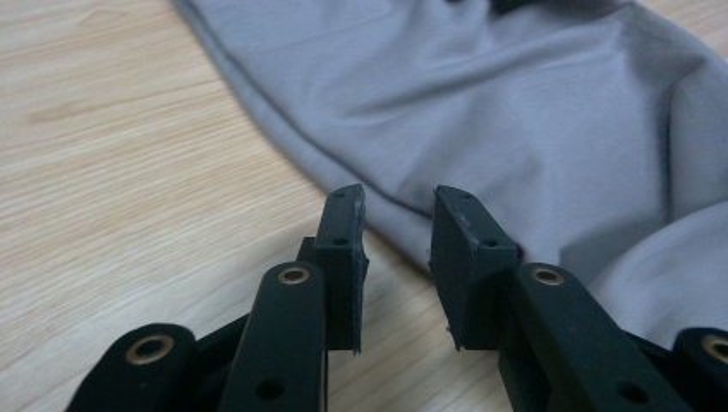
How do the point at 512,30 and the cloth seen at 517,103 compare, which is closer to the camera? Return JSON. Answer: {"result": "cloth seen at 517,103"}
depth from camera for the point at 114,127
Give it in inches. A rough figure will do. Return JSON. Answer: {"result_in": 6}
How far from the camera would you say the point at 234,19 is in inches? A rough figure will do. Return JSON. Answer: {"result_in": 7}
The point at 361,145 is it farther from camera than the point at 533,50? Return JSON. Answer: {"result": false}
What's the distance from my viewpoint to the point at 361,24 in inches? A rough figure will do. Return JSON. Answer: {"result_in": 7}
Give me the range from the camera to the point at 419,337. Give it in inches. A rough figure will do. Return JSON. Answer: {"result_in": 5}
Between the point at 512,30 and the point at 419,337, what's the distance in inches? A rough figure will do. Return JSON. Answer: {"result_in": 7}
